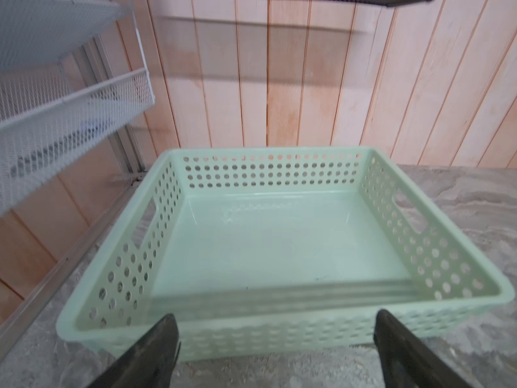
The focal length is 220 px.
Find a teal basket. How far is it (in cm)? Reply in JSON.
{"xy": [266, 243], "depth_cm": 30.3}
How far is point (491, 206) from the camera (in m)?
0.387
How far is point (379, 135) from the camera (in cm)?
46.3
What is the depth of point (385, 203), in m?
0.322
